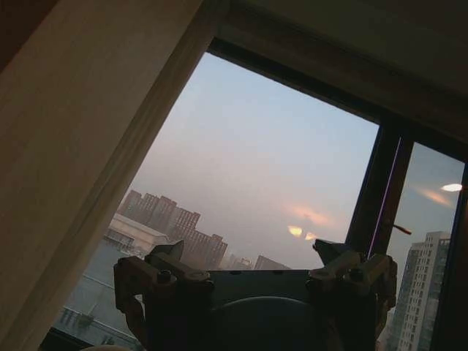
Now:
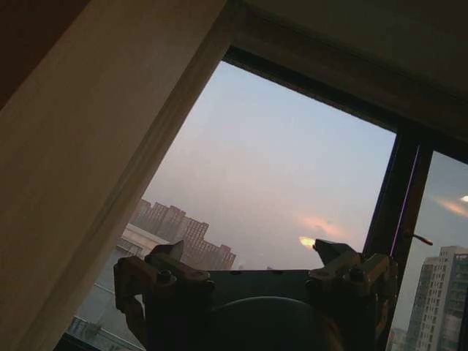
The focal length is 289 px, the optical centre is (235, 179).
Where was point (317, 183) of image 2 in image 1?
[303, 172]
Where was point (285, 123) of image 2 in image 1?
[271, 113]
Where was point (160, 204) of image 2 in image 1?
[151, 195]
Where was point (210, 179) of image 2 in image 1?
[197, 170]
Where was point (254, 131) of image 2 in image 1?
[240, 121]
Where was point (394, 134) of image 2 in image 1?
[377, 126]
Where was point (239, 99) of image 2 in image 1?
[225, 90]
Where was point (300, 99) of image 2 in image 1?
[285, 89]
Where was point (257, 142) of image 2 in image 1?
[243, 133]
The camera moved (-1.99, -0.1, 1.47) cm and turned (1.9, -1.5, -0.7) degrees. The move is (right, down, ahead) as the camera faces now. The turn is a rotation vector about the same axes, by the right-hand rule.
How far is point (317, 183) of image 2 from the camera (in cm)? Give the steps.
In image 1: (303, 172)
Lens distortion: small
With the camera's turn undone = (303, 172) rotated by (-1.9, 1.5, 0.7) degrees = (311, 182)
Parallax in x = 311 − 317 = -6 px, too small to triangulate
Estimated depth ≈ 103.2 cm
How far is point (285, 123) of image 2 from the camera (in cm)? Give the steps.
In image 1: (271, 113)
Lens distortion: small
With the camera's turn undone = (271, 113) rotated by (-1.9, 1.5, 0.7) degrees = (279, 123)
Parallax in x = 279 − 285 = -6 px, too small to triangulate
Estimated depth ≈ 107.3 cm
